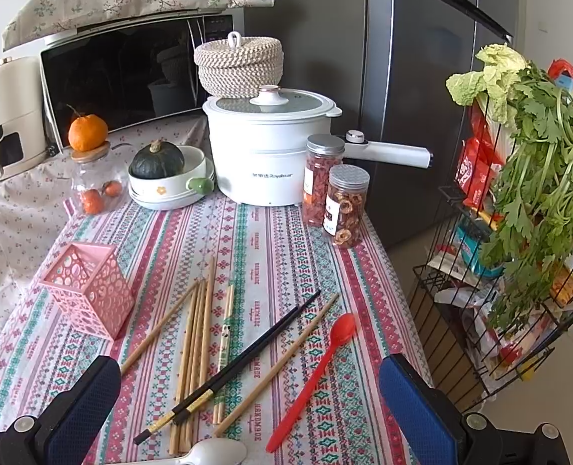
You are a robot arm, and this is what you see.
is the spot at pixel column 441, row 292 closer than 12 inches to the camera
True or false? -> false
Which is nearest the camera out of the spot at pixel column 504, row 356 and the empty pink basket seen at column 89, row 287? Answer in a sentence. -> Between the empty pink basket seen at column 89, row 287 and the spot at pixel column 504, row 356, the nearer to the camera turns out to be the empty pink basket seen at column 89, row 287.
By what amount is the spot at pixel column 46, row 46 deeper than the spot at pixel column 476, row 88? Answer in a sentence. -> Taking the spot at pixel column 476, row 88 as the reference, the spot at pixel column 46, row 46 is farther away by 3.9 inches.
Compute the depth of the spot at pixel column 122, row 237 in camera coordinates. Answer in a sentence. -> From where the picture was taken, the spot at pixel column 122, row 237 is about 18.8 inches away.
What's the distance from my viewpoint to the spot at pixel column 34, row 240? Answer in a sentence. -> The camera depth at the spot at pixel column 34, row 240 is 24.1 inches.
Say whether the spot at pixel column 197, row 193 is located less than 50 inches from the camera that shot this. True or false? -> true
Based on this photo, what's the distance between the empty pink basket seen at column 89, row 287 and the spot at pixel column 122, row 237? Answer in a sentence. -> The segment joining the empty pink basket seen at column 89, row 287 and the spot at pixel column 122, row 237 has a length of 9.0 inches.
